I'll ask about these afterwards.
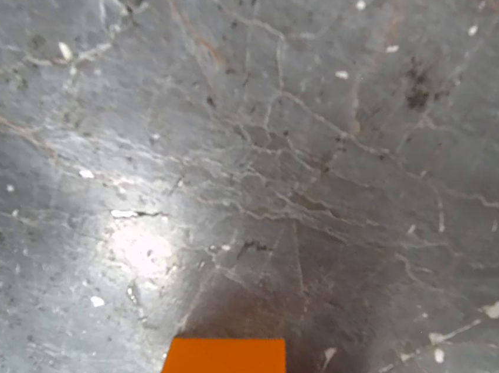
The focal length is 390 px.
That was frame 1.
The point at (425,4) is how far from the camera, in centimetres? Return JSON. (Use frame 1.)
{"answer_cm": 8}
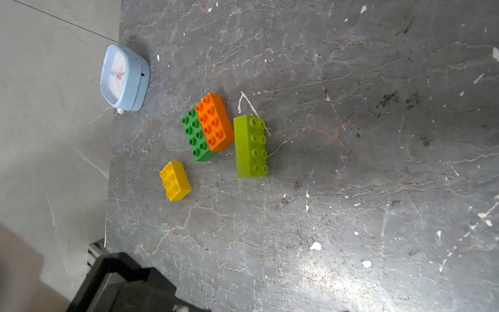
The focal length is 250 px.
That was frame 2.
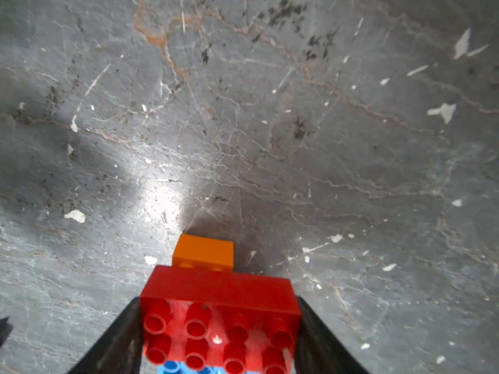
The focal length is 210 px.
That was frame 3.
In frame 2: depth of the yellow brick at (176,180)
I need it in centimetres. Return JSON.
{"answer_cm": 37}
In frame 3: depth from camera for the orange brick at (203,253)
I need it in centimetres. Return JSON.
{"answer_cm": 11}
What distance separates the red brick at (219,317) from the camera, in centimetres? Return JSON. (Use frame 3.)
{"answer_cm": 8}
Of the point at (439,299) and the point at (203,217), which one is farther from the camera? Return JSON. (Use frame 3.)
{"answer": "point at (439,299)"}
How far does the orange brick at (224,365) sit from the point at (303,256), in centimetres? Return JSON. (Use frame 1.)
{"answer_cm": 3}
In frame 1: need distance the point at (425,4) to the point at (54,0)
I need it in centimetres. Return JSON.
{"answer_cm": 8}
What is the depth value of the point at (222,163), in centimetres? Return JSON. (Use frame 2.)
{"answer_cm": 34}
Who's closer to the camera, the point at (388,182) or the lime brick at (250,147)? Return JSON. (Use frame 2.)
{"answer": "point at (388,182)"}
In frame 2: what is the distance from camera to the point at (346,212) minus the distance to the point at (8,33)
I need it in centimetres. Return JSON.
{"answer_cm": -27}
